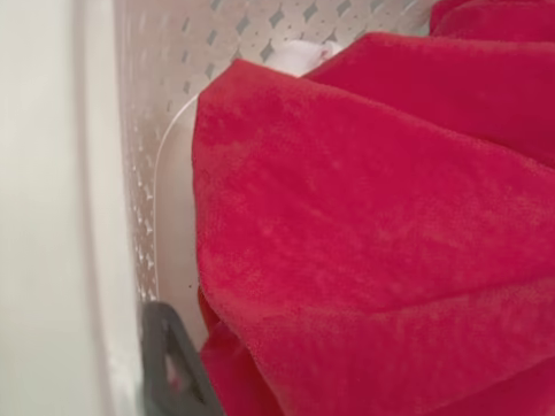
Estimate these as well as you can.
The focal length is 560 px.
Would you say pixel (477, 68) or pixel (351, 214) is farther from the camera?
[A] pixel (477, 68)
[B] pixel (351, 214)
[A] pixel (477, 68)
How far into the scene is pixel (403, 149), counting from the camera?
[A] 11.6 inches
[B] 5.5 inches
[B] 5.5 inches
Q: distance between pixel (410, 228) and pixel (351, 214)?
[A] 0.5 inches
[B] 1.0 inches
[A] 0.5 inches
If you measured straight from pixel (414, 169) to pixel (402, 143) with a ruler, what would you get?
0.3 inches
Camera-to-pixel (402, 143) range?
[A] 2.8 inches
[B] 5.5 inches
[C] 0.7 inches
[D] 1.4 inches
[B] 5.5 inches
